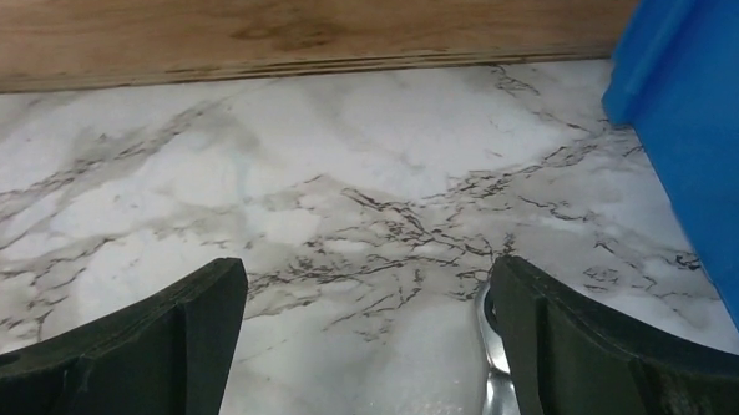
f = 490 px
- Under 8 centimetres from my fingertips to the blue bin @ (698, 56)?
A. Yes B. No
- B. No
